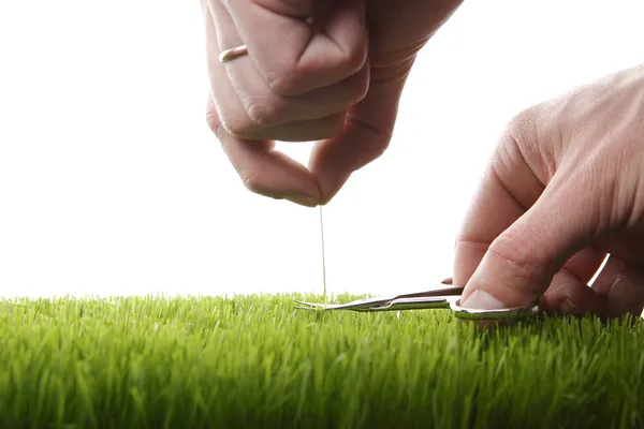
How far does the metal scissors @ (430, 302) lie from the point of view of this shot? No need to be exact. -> 34 cm
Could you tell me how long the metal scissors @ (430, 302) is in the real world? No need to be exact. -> 10 cm
